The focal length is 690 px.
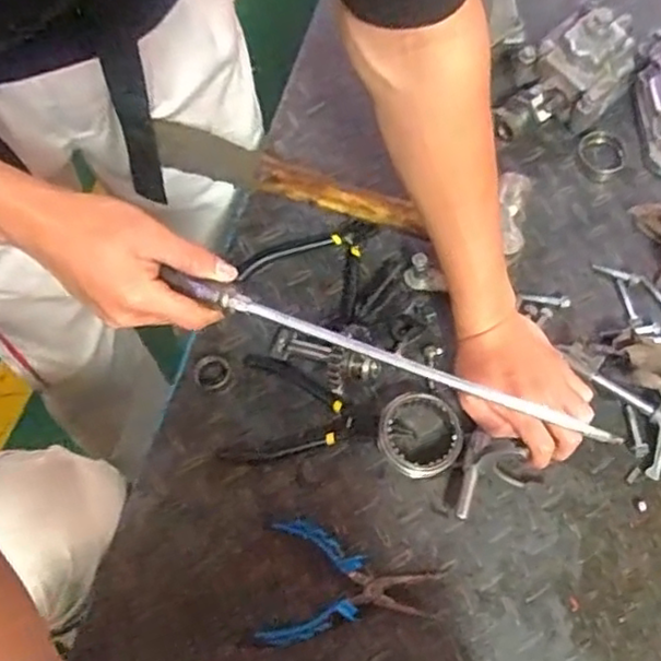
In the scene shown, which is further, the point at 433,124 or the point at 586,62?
the point at 586,62

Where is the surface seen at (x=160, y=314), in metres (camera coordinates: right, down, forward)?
(-0.112, -0.007, 0.508)

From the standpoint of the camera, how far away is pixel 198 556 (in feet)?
1.891

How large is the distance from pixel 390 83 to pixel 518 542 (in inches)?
14.03

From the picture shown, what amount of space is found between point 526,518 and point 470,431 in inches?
3.50

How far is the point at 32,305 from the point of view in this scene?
29.08 inches

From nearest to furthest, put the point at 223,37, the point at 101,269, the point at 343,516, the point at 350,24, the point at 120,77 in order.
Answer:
the point at 350,24
the point at 101,269
the point at 343,516
the point at 120,77
the point at 223,37

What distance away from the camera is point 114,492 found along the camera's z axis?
60.1 centimetres

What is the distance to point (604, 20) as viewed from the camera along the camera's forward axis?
694 millimetres

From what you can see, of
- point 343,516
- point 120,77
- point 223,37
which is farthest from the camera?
point 223,37

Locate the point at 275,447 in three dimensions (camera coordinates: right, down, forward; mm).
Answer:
(-44, 104, 603)

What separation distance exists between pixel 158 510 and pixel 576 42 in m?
0.603

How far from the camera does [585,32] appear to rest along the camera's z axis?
0.704 m

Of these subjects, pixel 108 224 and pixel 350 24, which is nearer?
pixel 350 24

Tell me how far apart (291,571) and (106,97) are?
0.422 meters

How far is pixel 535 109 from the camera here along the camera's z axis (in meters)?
0.682

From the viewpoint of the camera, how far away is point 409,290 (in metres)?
0.660

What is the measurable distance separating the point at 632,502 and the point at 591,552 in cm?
5.6

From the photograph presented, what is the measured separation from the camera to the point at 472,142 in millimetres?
448

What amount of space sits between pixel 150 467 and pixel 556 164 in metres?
0.496

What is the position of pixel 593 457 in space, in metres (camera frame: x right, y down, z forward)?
(0.227, 0.110, 0.553)

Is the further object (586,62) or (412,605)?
(586,62)

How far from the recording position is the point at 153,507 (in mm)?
593
